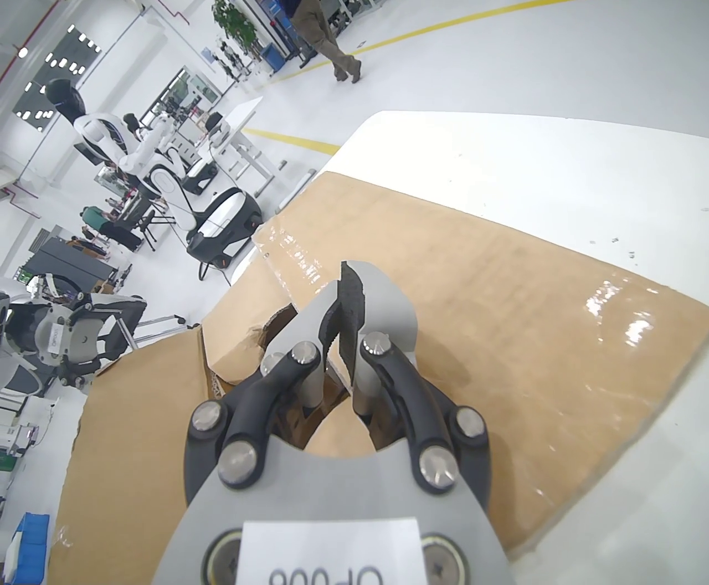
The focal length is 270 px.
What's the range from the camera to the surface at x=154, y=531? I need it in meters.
0.15 m
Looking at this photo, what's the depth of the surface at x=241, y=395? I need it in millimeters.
75 mm
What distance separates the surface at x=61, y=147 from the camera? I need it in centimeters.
455 cm
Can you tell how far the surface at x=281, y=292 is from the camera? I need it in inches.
9 in
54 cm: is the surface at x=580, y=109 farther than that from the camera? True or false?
true
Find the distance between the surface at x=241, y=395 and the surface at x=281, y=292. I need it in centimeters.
16 cm
